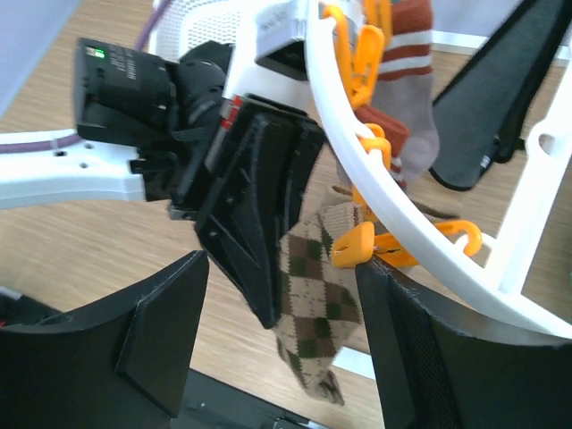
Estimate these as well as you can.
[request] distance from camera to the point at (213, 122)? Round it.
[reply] It's about 21 centimeters away.
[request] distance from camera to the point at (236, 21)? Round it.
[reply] It's about 74 centimeters away.
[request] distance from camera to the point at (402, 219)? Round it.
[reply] It's about 12 centimeters away.
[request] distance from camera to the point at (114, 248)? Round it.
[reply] It's about 61 centimeters away.
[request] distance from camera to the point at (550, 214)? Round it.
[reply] It's about 54 centimeters away.
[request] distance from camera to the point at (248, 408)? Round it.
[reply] It's about 50 centimeters away.
